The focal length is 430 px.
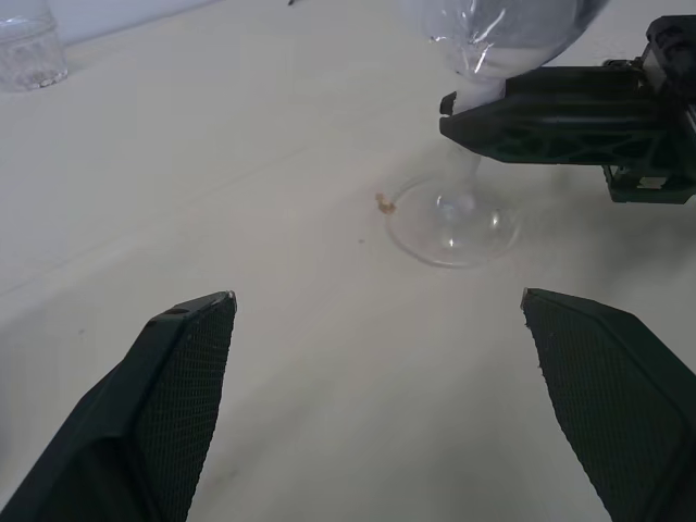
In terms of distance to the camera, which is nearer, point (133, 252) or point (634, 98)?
point (634, 98)

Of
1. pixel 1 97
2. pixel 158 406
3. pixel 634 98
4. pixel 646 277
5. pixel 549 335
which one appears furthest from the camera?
pixel 1 97

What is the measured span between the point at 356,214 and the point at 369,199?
15mm

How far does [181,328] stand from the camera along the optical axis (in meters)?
0.07

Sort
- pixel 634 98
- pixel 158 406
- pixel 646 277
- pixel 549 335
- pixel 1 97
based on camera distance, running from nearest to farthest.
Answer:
pixel 158 406 < pixel 549 335 < pixel 634 98 < pixel 646 277 < pixel 1 97

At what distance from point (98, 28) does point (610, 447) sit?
0.60 meters

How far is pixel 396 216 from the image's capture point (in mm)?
250

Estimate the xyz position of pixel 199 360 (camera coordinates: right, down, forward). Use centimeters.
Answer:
(-2.8, 1.8, 8.0)

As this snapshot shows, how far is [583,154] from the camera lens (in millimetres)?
157

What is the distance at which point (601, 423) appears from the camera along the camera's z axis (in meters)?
0.07

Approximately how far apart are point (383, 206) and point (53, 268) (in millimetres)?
189

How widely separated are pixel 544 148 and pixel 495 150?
17mm

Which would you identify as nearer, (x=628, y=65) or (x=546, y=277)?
(x=628, y=65)

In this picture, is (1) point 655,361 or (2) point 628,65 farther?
(2) point 628,65

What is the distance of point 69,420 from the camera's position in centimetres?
6.1

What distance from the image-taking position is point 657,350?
0.07m

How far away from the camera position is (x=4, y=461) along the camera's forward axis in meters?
0.17

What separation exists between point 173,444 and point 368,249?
174 millimetres

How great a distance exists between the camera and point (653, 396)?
0.202 ft

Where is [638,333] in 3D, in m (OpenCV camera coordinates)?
(0.049, 0.012, 0.071)

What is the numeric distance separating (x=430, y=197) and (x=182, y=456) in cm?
21.6

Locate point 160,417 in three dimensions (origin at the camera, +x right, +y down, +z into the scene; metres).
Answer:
(-0.028, 0.023, 0.064)

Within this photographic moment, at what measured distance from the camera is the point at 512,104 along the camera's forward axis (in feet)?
0.50
